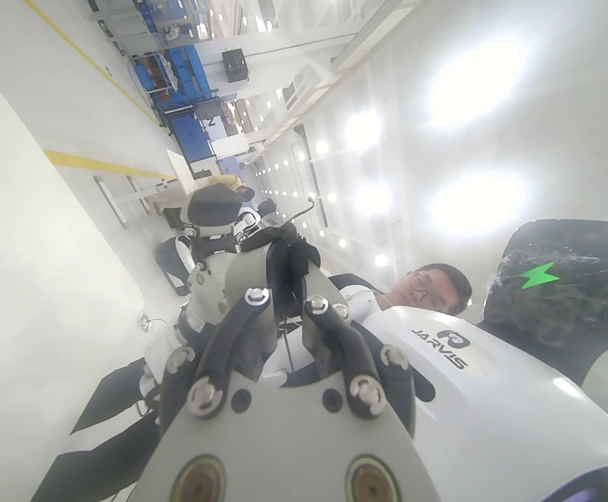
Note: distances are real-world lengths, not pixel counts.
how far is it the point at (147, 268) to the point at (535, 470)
2.46 meters
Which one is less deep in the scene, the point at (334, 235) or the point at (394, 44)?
the point at (394, 44)
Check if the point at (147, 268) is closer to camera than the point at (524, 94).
yes
